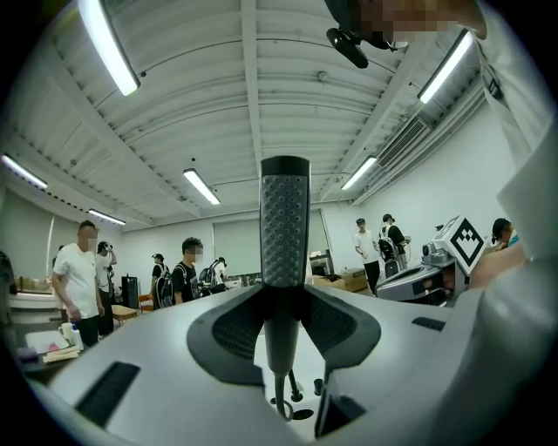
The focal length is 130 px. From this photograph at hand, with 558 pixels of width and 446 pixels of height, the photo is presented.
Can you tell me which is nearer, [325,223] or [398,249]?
[398,249]

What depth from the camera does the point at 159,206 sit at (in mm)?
2599

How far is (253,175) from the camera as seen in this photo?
2457mm

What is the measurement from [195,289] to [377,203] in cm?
465.1

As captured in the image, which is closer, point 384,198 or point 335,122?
point 335,122

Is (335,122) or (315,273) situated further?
(315,273)

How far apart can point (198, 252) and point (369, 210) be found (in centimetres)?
464.6

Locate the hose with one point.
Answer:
(282,406)

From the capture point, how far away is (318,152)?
2.080 metres

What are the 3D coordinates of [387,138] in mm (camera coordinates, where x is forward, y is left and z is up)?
(1742, -1935, 1516)

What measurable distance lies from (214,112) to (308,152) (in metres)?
1.516

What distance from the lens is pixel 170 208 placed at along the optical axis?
2850 millimetres

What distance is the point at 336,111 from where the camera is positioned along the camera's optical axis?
1313mm

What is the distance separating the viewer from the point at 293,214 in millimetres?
73

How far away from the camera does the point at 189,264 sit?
1211mm

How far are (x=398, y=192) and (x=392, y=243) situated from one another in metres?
1.989

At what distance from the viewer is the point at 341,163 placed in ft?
7.890

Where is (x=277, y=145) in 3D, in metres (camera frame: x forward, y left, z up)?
(1.833, 0.042, 1.168)
